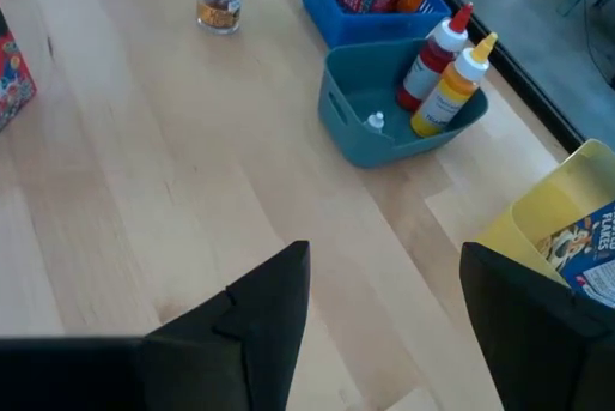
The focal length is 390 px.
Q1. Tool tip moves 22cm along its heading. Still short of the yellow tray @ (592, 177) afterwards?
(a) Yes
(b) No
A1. a

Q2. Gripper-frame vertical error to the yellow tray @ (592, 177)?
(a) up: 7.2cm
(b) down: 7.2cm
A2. b

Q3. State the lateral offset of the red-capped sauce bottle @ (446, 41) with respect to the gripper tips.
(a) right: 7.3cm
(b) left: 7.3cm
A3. a

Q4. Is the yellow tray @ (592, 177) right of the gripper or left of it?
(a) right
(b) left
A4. a

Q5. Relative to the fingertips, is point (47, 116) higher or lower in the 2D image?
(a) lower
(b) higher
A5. b

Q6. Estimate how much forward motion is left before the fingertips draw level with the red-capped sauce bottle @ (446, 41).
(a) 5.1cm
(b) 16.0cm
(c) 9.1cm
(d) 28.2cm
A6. d

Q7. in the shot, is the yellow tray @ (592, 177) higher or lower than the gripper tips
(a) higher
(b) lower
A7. a

